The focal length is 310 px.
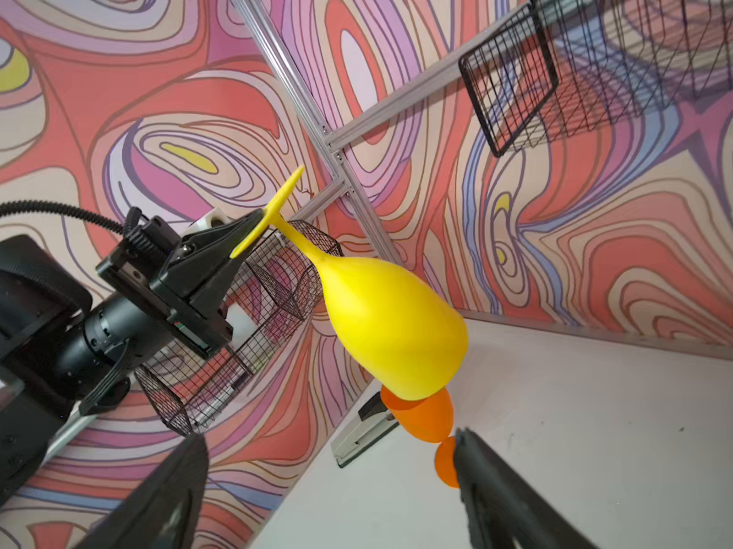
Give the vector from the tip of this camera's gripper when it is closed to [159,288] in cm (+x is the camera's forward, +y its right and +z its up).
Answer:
(9.8, -12.6, 4.1)

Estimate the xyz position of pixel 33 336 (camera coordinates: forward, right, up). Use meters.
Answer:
(0.191, -0.240, -0.042)

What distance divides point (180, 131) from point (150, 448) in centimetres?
53.3

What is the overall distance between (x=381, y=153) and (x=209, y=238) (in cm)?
48.8

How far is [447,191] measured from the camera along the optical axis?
1.989ft

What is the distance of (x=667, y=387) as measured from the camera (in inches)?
17.89

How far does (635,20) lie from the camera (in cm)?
34.7

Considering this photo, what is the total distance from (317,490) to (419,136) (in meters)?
0.64

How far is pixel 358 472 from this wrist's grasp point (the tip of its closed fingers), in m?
0.54

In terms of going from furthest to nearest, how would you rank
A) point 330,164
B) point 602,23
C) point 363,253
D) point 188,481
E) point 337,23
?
1. point 363,253
2. point 330,164
3. point 337,23
4. point 602,23
5. point 188,481

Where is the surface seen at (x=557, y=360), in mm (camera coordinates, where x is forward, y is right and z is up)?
(553, 307, -132)

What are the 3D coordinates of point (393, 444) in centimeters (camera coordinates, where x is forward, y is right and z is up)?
(57.2, 4.4, -29.0)

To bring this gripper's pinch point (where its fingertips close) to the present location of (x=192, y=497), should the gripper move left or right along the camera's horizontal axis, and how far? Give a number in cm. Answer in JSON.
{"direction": "left", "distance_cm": 3.3}

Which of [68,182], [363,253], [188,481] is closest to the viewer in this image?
[188,481]

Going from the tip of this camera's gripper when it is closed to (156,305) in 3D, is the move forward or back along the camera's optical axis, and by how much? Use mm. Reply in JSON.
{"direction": "forward", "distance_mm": 106}

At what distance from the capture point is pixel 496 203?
561 mm

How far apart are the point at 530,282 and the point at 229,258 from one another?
566 mm

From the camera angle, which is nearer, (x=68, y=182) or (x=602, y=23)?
(x=602, y=23)

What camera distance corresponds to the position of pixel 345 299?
21.3 centimetres

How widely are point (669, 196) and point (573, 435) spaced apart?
303 mm

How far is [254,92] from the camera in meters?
0.60

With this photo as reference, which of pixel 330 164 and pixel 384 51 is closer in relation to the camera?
pixel 384 51

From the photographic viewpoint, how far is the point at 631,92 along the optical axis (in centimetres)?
38.2

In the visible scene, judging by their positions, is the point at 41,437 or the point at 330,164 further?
the point at 330,164

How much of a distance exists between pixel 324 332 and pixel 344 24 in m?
0.56

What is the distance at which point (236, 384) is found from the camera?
0.47 meters

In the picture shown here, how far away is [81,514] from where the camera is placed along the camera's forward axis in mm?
434
